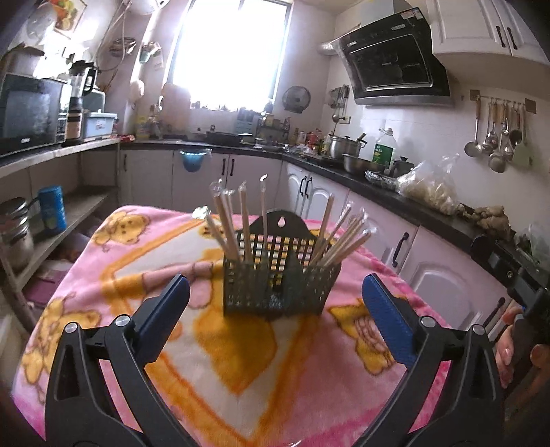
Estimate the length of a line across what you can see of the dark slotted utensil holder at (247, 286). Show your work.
Real size ≈ 17.8 cm
Edges: (281, 316), (283, 210)
Size in the image = √((283 - 281)² + (316 - 210)²) = 106 px
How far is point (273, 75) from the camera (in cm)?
186.1
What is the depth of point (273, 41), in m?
1.694
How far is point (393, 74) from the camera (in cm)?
95.4
